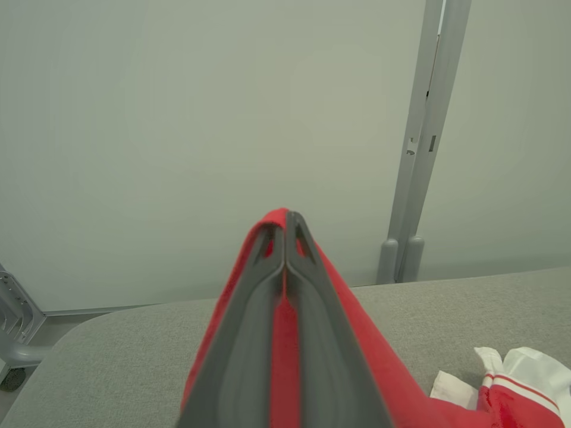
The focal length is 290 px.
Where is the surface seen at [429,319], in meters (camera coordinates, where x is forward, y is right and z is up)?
(0.399, 0.193, -0.142)

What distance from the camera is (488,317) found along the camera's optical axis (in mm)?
397

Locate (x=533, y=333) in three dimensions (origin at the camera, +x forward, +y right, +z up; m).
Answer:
(0.369, 0.312, -0.151)

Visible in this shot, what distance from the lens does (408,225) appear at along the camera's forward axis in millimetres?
712

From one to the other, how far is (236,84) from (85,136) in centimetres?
30.5

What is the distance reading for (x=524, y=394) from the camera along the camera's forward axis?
25.7cm

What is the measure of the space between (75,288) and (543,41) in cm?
115.5

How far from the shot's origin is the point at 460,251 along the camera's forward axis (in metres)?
0.769

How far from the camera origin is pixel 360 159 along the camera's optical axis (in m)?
0.603

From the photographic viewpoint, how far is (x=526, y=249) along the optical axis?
2.555 ft

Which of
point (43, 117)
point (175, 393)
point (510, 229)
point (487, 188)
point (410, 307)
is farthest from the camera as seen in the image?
point (510, 229)

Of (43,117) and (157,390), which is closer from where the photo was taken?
(157,390)

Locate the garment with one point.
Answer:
[370, 356]

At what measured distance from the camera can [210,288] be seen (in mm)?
771

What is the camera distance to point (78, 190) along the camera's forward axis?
0.588 meters

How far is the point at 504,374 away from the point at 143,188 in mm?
633

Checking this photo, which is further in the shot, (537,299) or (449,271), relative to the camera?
(449,271)

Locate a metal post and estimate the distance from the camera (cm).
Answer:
(417, 178), 63.8 cm

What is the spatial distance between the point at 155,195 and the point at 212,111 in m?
0.225
